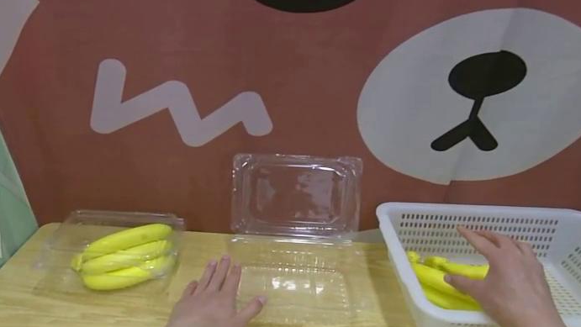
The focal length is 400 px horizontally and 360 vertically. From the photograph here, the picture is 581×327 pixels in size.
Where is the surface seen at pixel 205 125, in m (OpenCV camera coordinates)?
(-0.134, -0.066, 0.619)

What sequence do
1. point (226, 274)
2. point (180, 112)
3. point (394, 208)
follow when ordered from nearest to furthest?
point (226, 274) → point (180, 112) → point (394, 208)

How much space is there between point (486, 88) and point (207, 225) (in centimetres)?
51.7

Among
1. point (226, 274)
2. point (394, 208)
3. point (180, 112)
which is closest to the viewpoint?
point (226, 274)

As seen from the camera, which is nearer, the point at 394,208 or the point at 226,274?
the point at 226,274

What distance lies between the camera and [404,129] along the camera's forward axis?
0.639 m

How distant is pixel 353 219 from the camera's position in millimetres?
671

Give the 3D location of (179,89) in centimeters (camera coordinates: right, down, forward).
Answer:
(-16.6, -12.2, 58.9)

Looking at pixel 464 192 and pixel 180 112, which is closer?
pixel 180 112

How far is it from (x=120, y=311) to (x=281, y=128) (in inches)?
15.51

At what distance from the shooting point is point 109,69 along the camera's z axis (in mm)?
576

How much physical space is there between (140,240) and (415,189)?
17.91 inches

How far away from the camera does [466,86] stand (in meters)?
0.607

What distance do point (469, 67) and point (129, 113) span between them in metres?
0.495

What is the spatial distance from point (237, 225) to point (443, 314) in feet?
1.102

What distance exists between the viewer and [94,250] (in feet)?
1.872

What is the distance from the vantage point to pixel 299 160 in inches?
26.03

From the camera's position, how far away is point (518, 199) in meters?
0.695

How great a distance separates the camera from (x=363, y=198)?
26.37 inches

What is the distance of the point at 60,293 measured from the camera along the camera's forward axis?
0.566 meters

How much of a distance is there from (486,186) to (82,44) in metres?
0.671

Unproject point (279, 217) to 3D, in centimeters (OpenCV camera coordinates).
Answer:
(-2.1, 10.5, 68.5)
